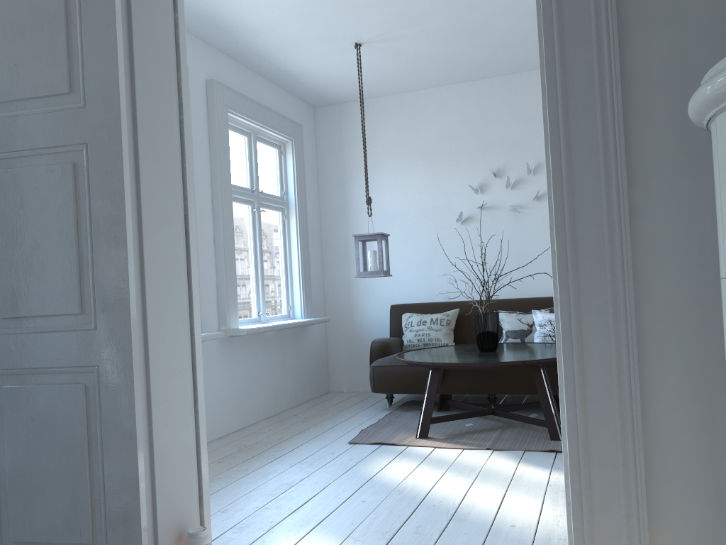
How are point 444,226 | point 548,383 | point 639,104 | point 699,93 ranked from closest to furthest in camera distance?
point 699,93 < point 639,104 < point 548,383 < point 444,226

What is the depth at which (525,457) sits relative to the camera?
11.4 feet

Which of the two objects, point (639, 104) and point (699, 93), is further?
point (639, 104)

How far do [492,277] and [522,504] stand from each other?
3.11 m

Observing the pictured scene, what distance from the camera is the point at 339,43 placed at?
467cm

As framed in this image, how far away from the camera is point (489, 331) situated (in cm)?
429

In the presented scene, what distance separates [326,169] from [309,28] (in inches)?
75.8

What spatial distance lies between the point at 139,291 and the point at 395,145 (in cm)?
423

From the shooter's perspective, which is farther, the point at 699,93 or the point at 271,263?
the point at 271,263

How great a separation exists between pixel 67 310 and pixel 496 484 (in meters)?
2.08

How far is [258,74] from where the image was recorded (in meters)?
5.21

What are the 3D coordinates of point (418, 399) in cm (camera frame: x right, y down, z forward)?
(48, 101, 546)

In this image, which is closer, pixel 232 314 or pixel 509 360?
pixel 509 360

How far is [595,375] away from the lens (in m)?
1.54

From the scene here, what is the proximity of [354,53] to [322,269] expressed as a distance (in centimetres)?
214

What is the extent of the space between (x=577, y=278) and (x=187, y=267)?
1.41 metres

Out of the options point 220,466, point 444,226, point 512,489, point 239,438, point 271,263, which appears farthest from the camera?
point 444,226

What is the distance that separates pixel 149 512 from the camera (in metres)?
2.04

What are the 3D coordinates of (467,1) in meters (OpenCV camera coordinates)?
(0.68, -1.84, 4.10)

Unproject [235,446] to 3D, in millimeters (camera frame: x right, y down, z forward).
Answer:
(-841, 1063, 4131)

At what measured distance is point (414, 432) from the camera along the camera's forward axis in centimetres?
420

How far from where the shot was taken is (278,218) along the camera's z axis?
558cm

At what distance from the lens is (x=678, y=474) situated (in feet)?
5.01
